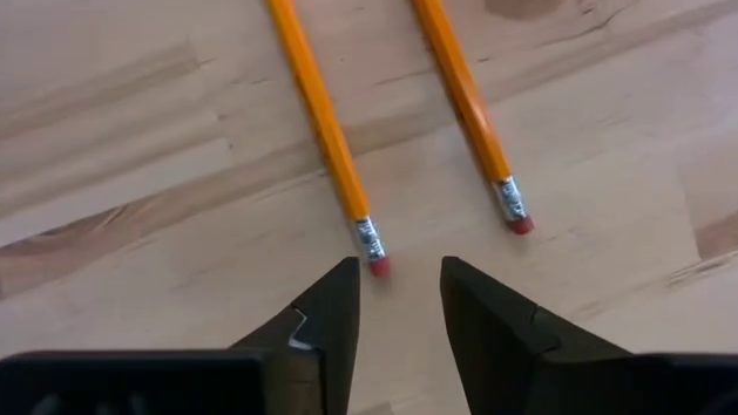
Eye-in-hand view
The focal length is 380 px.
* **pixel (590,280) distance from viewpoint:** 5.3 in
* **pixel (489,76) depth estimate:** 4.9 in
* **est. distance pixel (403,28) to pixel (590,280):** 4.3 in
* **est. distance pixel (637,286) to pixel (422,190):** 3.5 in
* **pixel (422,190) distance to camera:** 5.0 in
* **pixel (383,328) ↔ pixel (489,76) distance:** 3.6 in
* **camera range to pixel (637,286):** 5.4 in
* **pixel (383,328) depth value:** 5.1 in
